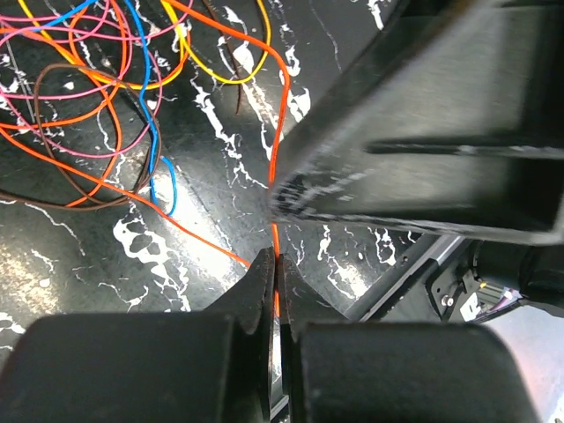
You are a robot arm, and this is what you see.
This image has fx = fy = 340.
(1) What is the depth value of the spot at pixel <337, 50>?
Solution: That's 0.303 m.
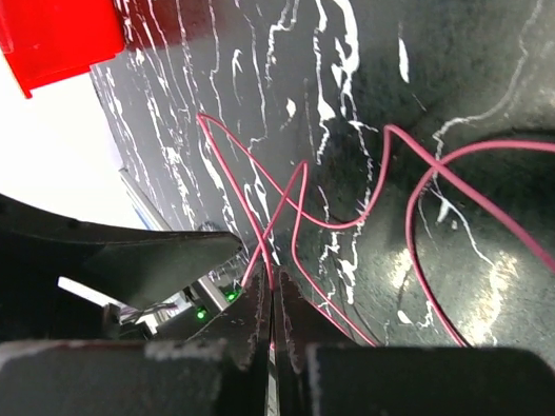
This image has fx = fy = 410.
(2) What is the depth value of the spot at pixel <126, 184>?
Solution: That's 0.656 m.
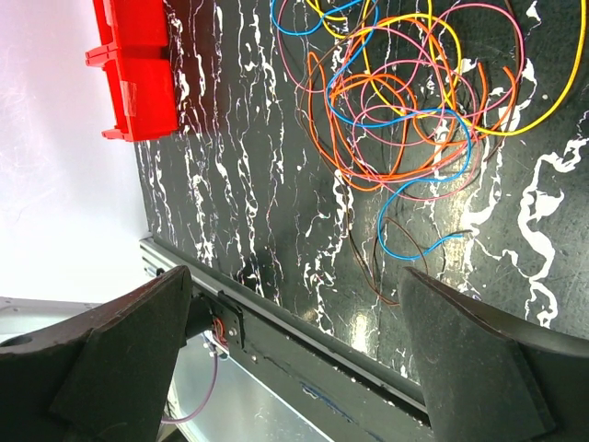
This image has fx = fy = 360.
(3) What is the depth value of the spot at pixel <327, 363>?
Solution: That's 0.448 m.
